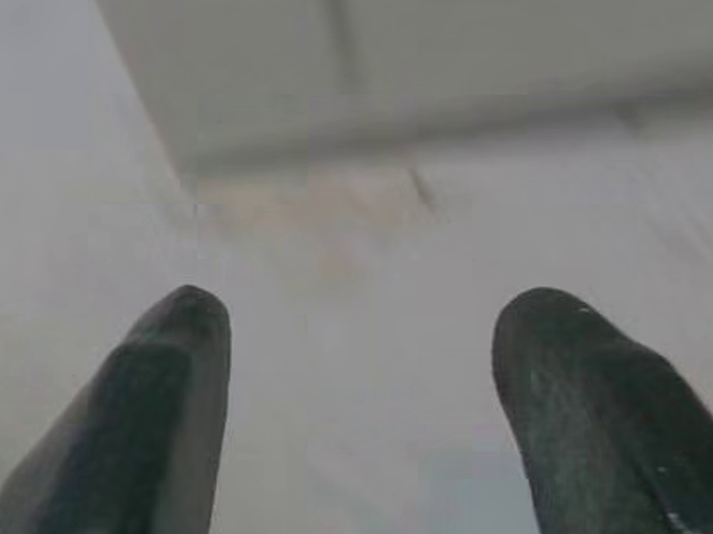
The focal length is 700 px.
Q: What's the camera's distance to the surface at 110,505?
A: about 0.055 m
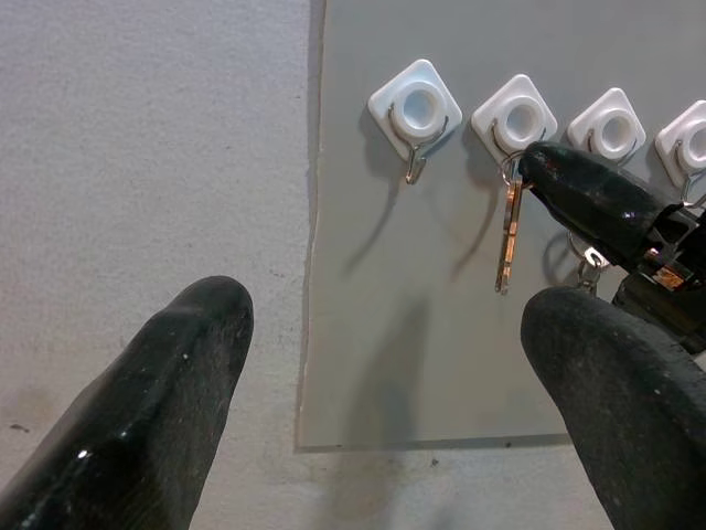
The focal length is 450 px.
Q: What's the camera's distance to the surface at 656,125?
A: about 0.281 m
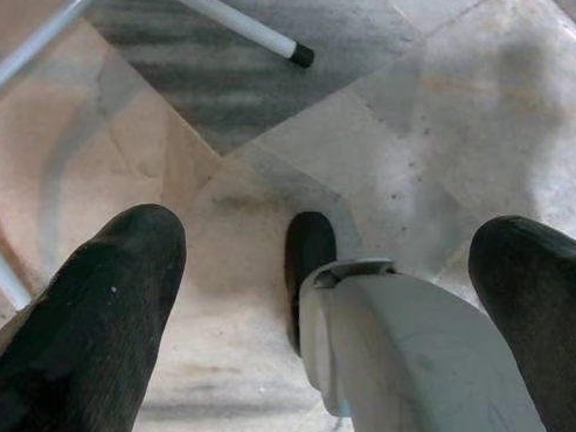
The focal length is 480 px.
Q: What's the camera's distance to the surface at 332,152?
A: about 0.650 m
